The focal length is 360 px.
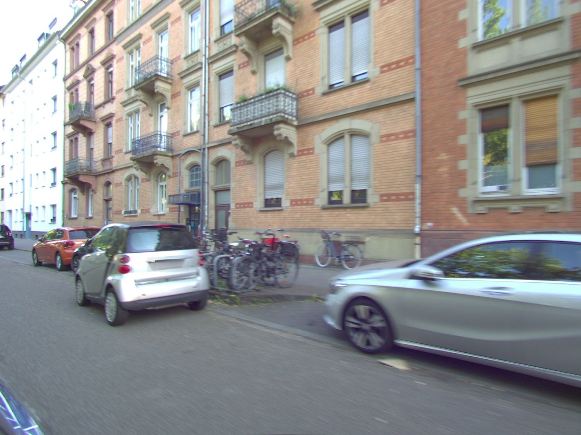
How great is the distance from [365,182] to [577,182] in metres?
5.00

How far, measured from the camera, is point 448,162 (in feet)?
29.6

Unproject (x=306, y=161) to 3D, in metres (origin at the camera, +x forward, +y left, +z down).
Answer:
(12.08, -0.52, -1.83)

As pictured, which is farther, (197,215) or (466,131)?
(197,215)

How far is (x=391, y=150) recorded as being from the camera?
1010 centimetres

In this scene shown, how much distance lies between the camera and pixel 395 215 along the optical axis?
9971mm

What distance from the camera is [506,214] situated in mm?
8167

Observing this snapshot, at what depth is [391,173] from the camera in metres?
10.1

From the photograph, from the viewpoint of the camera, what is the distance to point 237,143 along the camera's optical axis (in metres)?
13.3

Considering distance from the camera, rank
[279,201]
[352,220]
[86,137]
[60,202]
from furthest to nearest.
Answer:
[60,202] → [86,137] → [279,201] → [352,220]

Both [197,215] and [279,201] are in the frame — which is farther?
[197,215]

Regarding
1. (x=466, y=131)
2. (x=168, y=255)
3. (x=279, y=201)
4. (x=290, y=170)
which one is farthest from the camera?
(x=279, y=201)

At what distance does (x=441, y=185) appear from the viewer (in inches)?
361

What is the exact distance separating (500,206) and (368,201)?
3.51 meters

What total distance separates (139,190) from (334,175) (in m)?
12.8

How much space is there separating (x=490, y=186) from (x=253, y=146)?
8.28 metres

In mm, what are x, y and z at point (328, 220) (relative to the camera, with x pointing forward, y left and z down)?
(11464, -1190, 99)

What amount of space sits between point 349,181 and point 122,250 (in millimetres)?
7390

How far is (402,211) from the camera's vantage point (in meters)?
9.82

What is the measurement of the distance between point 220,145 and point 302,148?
447 cm

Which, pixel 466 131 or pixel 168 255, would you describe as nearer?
pixel 168 255

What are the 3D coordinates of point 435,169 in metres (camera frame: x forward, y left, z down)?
(9.27, -3.70, -1.20)

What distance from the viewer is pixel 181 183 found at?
56.3ft
